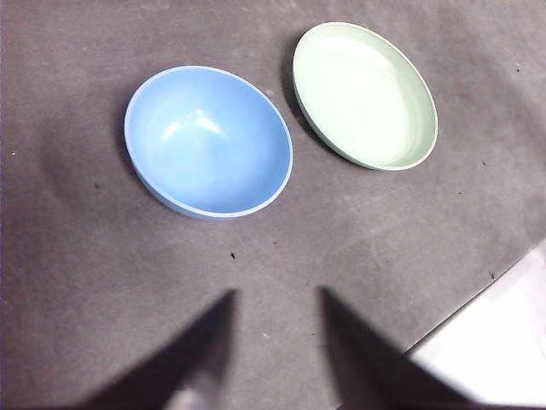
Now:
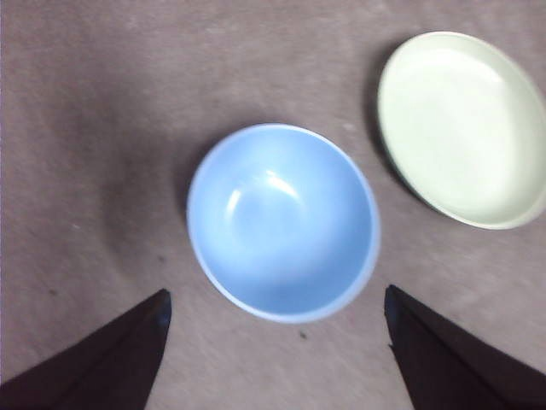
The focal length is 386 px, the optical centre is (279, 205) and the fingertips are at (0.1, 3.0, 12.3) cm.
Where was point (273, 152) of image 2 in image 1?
[202, 92]
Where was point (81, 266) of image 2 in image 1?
[18, 188]
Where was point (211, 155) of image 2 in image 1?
[144, 83]
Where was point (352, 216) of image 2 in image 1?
[272, 149]
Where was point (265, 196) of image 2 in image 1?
[195, 132]
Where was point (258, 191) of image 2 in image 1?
[189, 128]
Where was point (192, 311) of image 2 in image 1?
[128, 232]
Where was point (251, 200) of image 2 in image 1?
[182, 134]
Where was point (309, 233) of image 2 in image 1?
[235, 164]
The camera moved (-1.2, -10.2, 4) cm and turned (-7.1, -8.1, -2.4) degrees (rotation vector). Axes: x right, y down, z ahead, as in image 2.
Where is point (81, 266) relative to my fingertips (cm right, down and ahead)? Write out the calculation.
Match in image 1: (18, 188)
Lens distortion: small
Without the rotation = (18, 188) rotated by (7.1, 8.1, 2.4) degrees = (90, 134)
Disparity in y = 134 - 266 = -132 px
Pixels from centre = 134 - 205 = -71 px
Depth = (focal length * move down - pixels from centre * move ahead) / disparity = (386 * (-10.2) - (-71) * 4) / (-132) = (-3937.2 - (-284)) / (-132) = -3653.2 / (-132) = 27.7 cm
Right of the camera = (x - centre x) * depth / focal length = (81 - 279) * 27.7 / 386 = -14.2 cm
Down from the camera = (y - centre y) * depth / focal length = (266 - 205) * 27.7 / 386 = 4.4 cm
From the fingertips = (right, down, depth) - fingertips = (-14.2, 4.4, 27.7) - (0.1, 3.0, 12.3) = (-14.3, 1.4, 15.4) cm
Would the fingertips close on that exact spot? no
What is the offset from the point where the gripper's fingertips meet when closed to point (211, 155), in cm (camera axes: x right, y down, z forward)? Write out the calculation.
Match in image 1: (144, 83)
Lens distortion: small
Without the rotation = (144, 83) rotated by (7.1, 8.1, 2.4) degrees = (204, 29)
Disparity in y = 29 - 155 = -126 px
Pixels from centre = 29 - 205 = -176 px
Depth = (focal length * move down - pixels from centre * move ahead) / disparity = (386 * (-10.2) - (-176) * 4) / (-126) = (-3937.2 - (-704)) / (-126) = -3233.2 / (-126) = 25.7 cm
Right of the camera = (x - centre x) * depth / focal length = (211 - 279) * 25.7 / 386 = -4.5 cm
Down from the camera = (y - centre y) * depth / focal length = (155 - 205) * 25.7 / 386 = -3.3 cm
From the fingertips = (right, down, depth) - fingertips = (-4.5, -3.3, 25.7) - (0.1, 3.0, 12.3) = (-4.6, -6.3, 13.4) cm
Would the fingertips close on that exact spot? no
